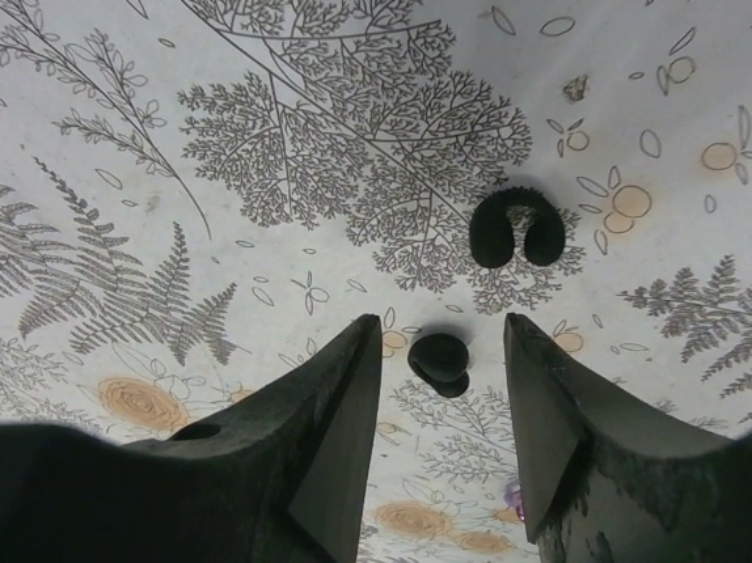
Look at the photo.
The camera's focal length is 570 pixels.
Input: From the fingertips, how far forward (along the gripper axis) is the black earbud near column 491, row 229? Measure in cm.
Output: I'd say 3 centimeters.
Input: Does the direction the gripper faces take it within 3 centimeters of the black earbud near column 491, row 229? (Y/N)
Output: Y
